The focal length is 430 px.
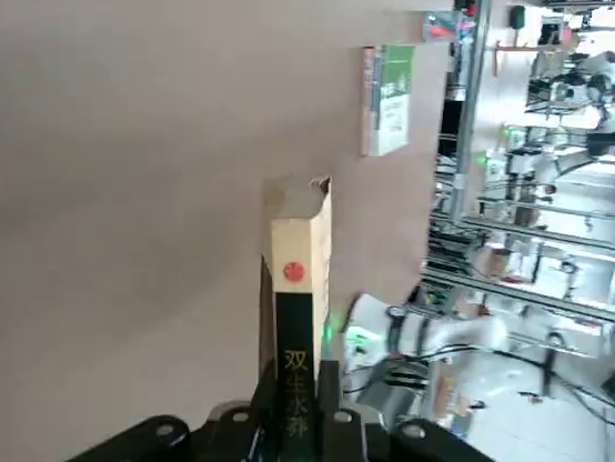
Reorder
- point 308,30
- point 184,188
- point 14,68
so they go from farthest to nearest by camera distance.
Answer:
1. point 308,30
2. point 184,188
3. point 14,68

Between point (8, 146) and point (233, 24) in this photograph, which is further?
point (233, 24)

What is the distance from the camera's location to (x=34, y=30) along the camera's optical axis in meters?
0.377

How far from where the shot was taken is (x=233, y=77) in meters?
0.595

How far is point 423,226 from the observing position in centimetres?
164.1

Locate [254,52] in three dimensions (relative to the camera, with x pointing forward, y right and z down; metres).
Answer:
(0.624, -0.075, -0.254)

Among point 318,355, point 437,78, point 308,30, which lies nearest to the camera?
point 318,355

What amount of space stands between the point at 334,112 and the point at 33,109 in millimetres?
572

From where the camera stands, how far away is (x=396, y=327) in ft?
3.595

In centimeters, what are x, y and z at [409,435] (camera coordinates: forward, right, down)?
(9.8, 2.4, 4.8)

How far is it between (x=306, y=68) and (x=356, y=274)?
0.569 meters

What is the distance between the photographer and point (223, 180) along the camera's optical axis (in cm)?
62.0

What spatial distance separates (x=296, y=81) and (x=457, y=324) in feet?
2.319

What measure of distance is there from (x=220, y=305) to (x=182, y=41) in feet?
1.214

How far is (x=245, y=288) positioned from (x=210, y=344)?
0.107m

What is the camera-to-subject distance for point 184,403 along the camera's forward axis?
0.637 meters

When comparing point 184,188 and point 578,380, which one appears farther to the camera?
point 578,380

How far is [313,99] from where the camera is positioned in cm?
78.6

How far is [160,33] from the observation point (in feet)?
1.585

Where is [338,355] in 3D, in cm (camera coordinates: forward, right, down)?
(114.1, 8.2, 33.5)

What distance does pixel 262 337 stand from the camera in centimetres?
15.3

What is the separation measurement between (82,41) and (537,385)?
1.009 meters

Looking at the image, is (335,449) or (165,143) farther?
(165,143)
